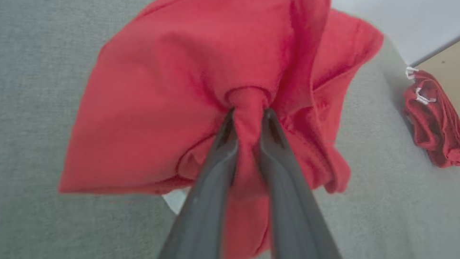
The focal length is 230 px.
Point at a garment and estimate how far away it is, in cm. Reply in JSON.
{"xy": [442, 137], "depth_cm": 32.7}
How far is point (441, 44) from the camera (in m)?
1.03
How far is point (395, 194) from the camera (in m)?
0.27
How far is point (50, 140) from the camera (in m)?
0.13
